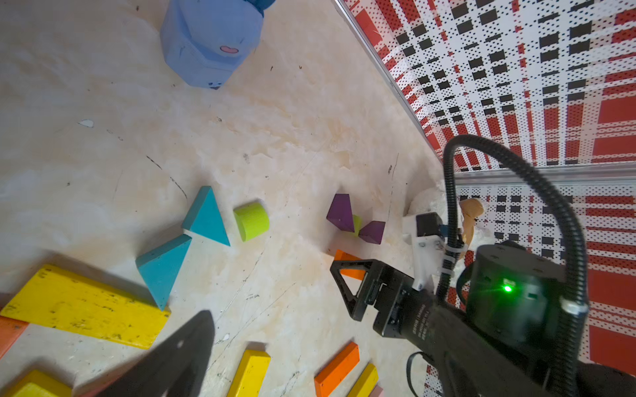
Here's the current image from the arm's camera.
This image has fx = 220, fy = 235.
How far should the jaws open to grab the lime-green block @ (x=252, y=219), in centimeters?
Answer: 3.4cm.
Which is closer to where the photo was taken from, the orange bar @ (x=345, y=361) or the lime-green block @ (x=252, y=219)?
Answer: The lime-green block.
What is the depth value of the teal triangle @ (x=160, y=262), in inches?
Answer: 7.1in.
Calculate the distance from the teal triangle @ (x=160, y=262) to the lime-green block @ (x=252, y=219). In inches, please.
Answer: 3.5in.
